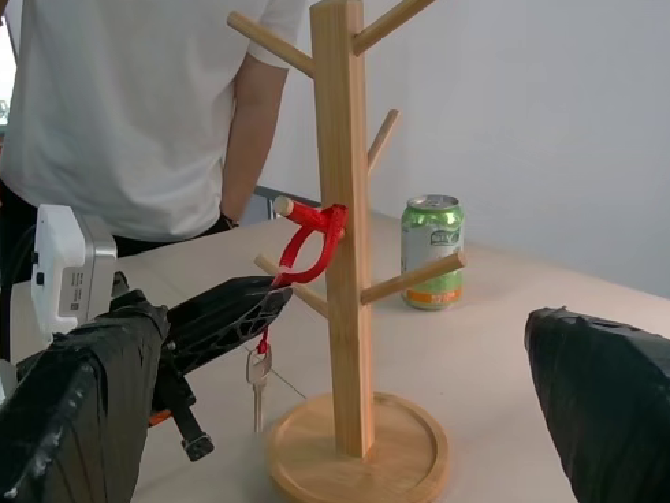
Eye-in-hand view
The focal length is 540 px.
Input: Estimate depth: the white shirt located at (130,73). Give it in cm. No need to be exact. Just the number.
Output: 71
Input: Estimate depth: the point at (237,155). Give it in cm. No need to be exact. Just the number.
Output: 90
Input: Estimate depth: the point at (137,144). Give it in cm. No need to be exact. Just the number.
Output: 76
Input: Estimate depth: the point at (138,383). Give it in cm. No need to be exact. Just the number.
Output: 8
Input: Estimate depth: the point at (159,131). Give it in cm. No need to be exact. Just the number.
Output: 77
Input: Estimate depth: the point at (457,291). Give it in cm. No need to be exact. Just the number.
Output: 59
